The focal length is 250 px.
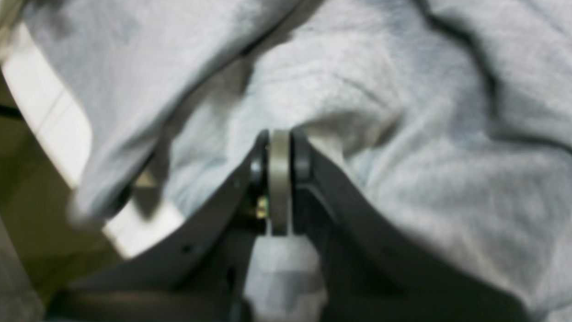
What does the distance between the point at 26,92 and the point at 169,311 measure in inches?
12.50

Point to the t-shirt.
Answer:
[405,111]

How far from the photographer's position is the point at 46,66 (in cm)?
23.4

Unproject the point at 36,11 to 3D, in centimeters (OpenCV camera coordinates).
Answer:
(-23.6, -14.2, 23.4)

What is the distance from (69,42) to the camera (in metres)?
0.225

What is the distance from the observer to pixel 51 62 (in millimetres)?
229

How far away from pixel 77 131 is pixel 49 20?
11.0 centimetres

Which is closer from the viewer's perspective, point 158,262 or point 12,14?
point 158,262

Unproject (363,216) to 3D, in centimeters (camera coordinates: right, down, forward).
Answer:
(2.0, 1.5, 6.7)

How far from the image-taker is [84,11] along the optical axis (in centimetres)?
22.2

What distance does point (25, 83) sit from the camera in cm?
23.9

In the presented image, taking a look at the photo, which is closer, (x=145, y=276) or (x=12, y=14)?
(x=145, y=276)

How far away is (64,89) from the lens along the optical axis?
0.228 m

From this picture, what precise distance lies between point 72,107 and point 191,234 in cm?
24.4

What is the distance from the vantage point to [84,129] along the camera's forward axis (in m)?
0.221

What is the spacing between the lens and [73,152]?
0.222 meters

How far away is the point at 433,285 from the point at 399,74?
0.141m
